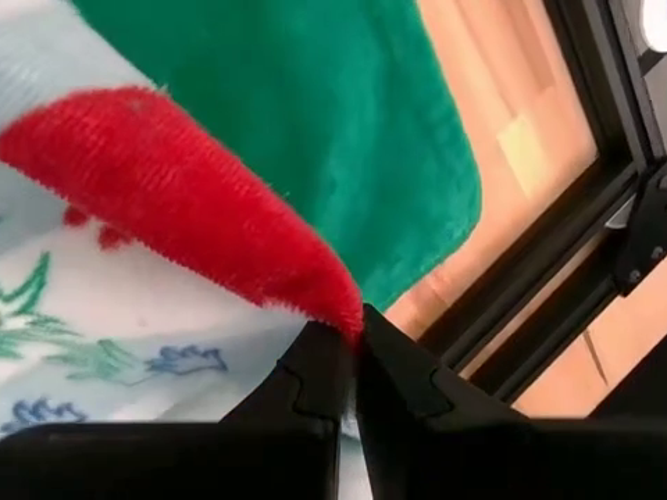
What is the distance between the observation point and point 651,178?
0.841ft

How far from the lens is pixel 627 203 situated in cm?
26.0

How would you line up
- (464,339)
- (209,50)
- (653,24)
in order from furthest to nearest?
(653,24)
(464,339)
(209,50)

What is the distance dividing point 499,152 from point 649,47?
157.9cm

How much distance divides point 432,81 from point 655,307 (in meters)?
0.27

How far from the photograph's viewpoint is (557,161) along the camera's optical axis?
0.25 meters

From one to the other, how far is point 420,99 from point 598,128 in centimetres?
12.1

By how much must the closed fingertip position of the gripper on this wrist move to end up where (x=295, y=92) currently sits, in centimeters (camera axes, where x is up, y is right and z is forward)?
(8.0, -1.9, 6.4)

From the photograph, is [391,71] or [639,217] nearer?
[391,71]

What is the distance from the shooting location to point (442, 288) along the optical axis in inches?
9.76

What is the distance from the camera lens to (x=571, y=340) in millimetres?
281

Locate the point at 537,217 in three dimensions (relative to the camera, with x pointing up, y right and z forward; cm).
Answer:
(1.8, 11.5, 26.1)

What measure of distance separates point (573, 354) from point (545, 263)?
0.357 feet

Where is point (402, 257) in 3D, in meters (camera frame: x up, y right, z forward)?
(-0.004, 0.033, 0.220)

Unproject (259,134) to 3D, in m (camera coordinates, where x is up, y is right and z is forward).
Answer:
(0.045, -0.029, 0.174)

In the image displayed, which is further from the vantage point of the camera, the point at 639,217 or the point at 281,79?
the point at 639,217

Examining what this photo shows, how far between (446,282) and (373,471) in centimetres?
17.7

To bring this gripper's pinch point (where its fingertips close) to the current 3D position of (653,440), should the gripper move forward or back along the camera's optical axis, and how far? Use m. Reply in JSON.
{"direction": "back", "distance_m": 0.074}

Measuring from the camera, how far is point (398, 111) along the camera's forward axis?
19.7cm

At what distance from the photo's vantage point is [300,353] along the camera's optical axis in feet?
0.25

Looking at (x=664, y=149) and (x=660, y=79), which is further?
(x=660, y=79)

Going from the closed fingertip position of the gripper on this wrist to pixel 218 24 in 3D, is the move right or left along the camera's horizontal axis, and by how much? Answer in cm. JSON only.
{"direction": "left", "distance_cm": 4.5}

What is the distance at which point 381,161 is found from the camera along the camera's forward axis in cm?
20.1

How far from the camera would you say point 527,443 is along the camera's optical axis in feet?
0.12

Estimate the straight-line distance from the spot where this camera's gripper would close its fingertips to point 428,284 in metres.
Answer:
0.14

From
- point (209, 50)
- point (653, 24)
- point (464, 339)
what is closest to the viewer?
point (209, 50)

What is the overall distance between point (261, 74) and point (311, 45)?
0.88 inches
